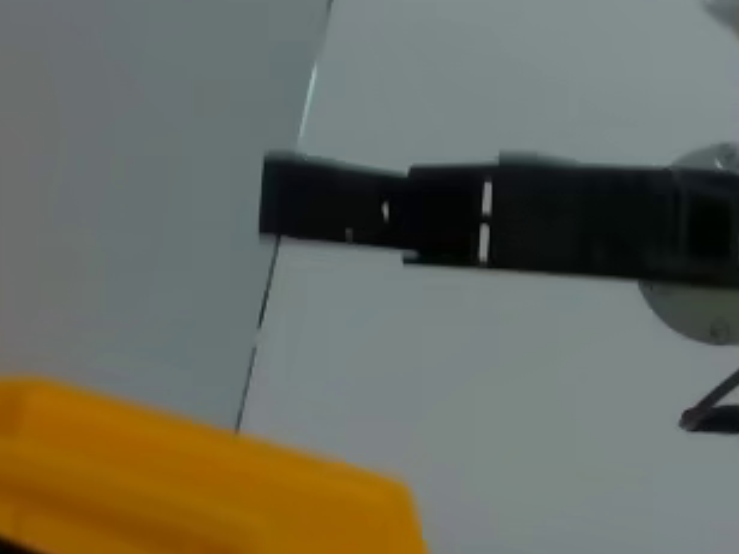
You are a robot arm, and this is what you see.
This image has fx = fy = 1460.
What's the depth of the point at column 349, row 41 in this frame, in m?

About 0.961 m.

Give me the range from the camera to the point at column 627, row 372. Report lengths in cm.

Approximately 92.2 cm.

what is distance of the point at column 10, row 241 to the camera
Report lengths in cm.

Roughly 70.2 cm.

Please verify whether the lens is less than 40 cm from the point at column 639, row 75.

Nope.

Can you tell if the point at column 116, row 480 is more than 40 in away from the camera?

Nope.

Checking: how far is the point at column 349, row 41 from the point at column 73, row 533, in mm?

Roughly 543 mm.

